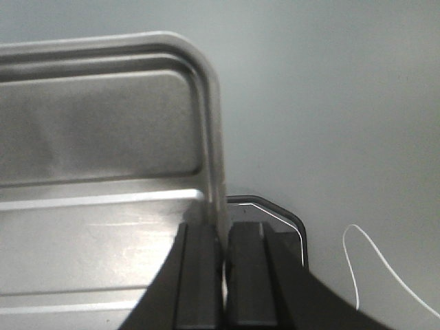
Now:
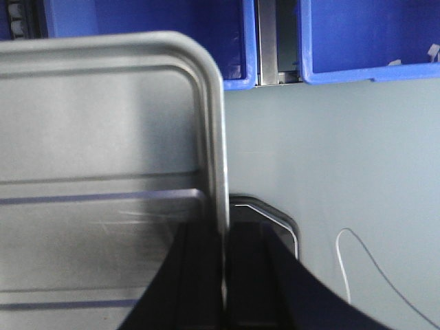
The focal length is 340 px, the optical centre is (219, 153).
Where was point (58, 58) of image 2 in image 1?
[66, 56]
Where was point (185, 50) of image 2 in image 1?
[181, 45]
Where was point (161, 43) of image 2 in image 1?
[159, 39]
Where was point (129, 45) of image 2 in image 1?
[130, 42]
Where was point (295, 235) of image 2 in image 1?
[301, 232]
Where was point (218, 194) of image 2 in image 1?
moved
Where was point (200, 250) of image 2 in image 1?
on the gripper
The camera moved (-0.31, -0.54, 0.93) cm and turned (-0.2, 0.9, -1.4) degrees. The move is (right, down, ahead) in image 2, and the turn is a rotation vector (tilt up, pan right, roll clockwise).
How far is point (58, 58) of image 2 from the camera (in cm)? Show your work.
Same point in image 1: (66, 56)
Lens distortion: small
With the camera's turn undone = (66, 56) rotated by (0.2, -0.9, 1.4) degrees = (62, 50)
Shift in y = 50 - 58 = -8 px, too small to triangulate
Estimated depth ≈ 11.1 cm
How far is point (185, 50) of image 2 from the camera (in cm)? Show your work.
Same point in image 1: (181, 45)
Lens distortion: small
With the camera's turn undone = (181, 45) rotated by (0.2, -0.9, 1.4) degrees = (178, 43)
Shift in x = 178 - 185 = -7 px, too small to triangulate
Estimated depth ≈ 11.1 cm
